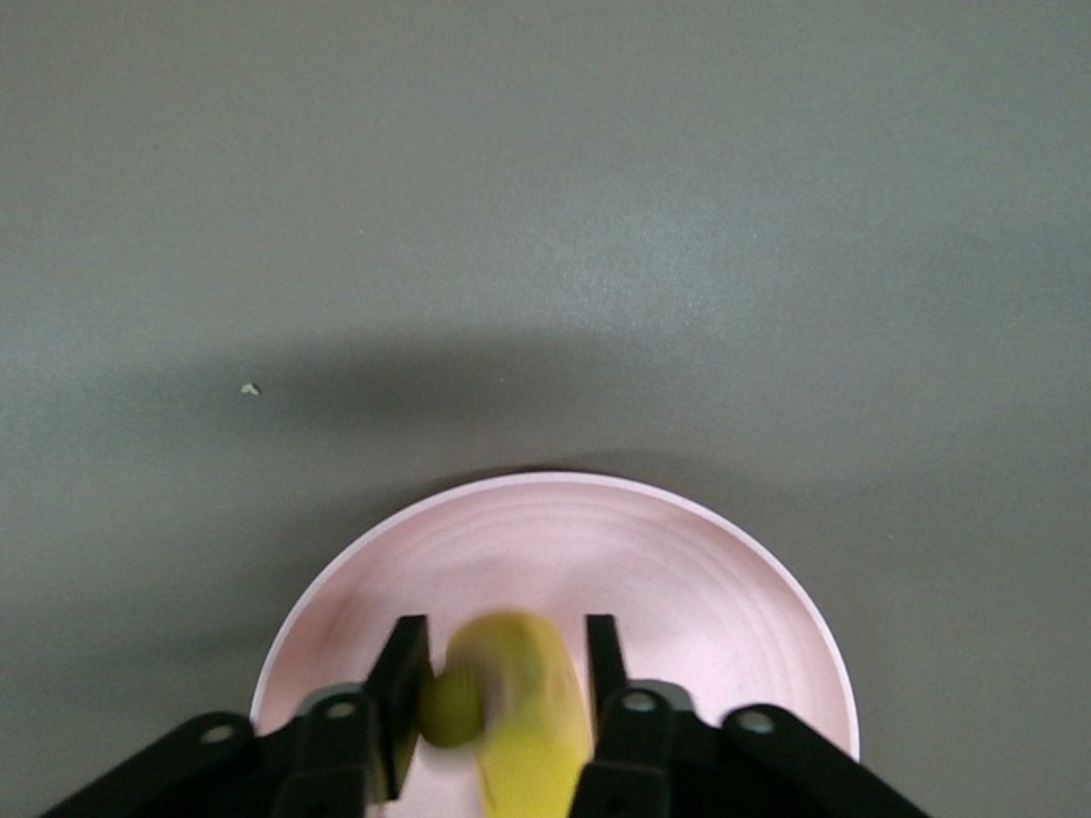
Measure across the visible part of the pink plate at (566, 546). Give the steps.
Actual size ≈ 16.9 cm
Edge pixels: (301, 597), (821, 618)
Apparent size = √((821 − 301)² + (618 − 597)²) = 520 px
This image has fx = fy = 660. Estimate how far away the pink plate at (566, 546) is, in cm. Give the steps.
Distance = focal length × actual size ÷ apparent size = 660 × 16.9 ÷ 520 = 21.4 cm
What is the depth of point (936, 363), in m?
0.228
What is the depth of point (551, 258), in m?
0.221
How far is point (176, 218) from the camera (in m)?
0.216
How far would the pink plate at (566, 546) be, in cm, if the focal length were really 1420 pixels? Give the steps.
Distance = focal length × actual size ÷ apparent size = 1420 × 16.9 ÷ 520 = 46.1 cm
